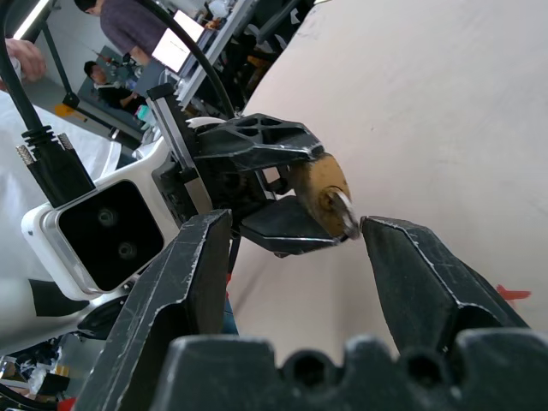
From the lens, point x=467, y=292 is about 63 millimeters away.
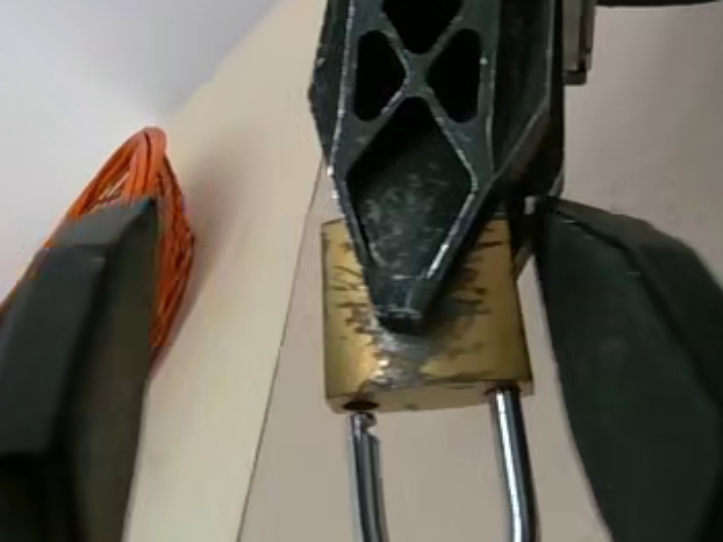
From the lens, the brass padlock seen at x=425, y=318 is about 90 millimeters away.
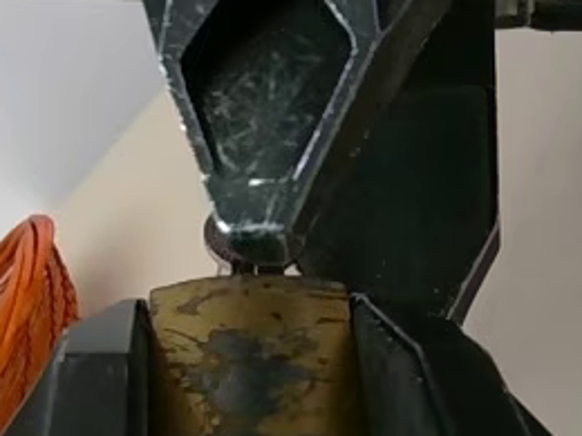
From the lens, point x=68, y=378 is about 77 millimeters away.
